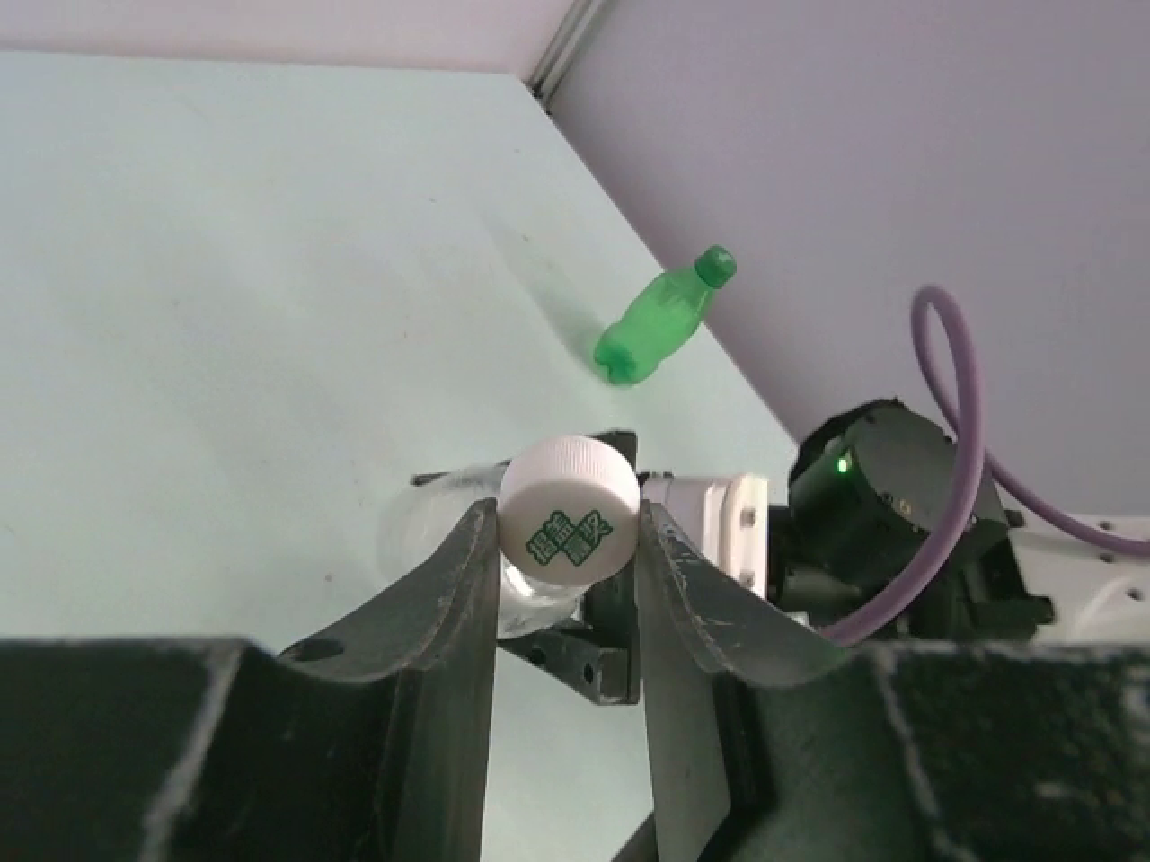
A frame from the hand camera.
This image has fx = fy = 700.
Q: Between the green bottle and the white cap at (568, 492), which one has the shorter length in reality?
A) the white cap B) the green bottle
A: A)
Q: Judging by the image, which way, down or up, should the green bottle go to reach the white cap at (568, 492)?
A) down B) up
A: A)
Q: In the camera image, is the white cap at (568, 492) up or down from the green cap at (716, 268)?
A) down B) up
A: A)
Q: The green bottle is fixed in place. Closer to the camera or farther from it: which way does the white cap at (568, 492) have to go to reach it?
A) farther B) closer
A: A)
